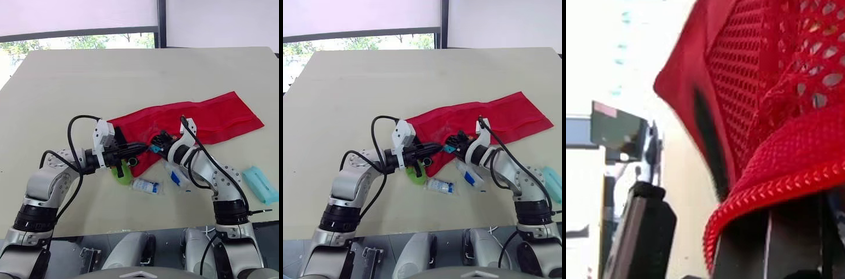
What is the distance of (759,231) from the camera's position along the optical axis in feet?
0.22

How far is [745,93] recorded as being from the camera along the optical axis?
0.13 m

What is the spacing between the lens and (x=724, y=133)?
0.14 m

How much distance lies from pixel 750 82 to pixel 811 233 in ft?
0.22

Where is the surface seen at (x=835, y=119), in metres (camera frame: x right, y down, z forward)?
(0.019, -0.003, 0.066)

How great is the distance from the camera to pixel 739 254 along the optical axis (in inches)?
2.56

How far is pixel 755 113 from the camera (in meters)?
0.12

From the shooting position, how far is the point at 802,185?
6.2cm

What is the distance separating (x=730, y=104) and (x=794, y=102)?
0.151ft

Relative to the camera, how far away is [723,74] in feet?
0.48

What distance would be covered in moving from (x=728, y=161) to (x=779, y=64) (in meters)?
0.04

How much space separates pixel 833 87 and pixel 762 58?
0.122 ft

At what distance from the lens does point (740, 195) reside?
7.0 cm

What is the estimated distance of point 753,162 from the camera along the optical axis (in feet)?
0.25

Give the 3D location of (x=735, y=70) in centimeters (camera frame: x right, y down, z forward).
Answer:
(0.9, -2.0, 13.6)

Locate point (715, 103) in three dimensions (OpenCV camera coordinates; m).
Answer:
(0.003, -0.012, 0.152)
